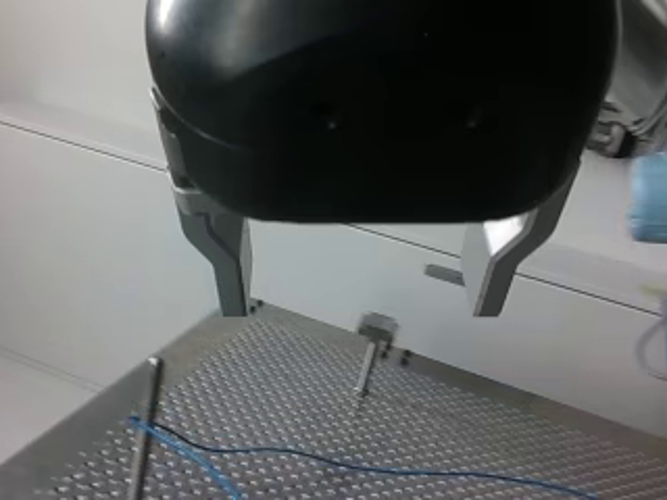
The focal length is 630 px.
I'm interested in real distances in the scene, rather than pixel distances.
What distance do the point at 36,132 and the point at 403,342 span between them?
1047 mm

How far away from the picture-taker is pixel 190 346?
814 millimetres

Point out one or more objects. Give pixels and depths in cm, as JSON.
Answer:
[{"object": "thin upright metal post", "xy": [146, 417], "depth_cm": 49.6}]

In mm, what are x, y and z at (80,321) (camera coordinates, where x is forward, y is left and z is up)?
(1713, 694, -197)

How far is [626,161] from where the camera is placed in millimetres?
1429

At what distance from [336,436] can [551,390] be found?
81.0 cm

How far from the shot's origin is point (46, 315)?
1743 mm

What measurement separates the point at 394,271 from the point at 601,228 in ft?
1.631

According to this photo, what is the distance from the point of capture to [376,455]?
687 millimetres

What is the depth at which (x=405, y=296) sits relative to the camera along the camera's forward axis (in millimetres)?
1401

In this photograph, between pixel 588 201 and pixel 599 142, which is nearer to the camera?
pixel 599 142

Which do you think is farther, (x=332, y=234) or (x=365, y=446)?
(x=332, y=234)

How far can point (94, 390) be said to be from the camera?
69.39 inches

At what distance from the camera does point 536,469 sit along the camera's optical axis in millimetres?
731

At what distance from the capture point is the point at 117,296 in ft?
5.413

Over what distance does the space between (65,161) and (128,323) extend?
1.461 ft

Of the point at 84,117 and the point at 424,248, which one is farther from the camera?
the point at 84,117

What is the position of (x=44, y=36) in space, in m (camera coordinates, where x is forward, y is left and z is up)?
(1.786, 0.813, 0.601)
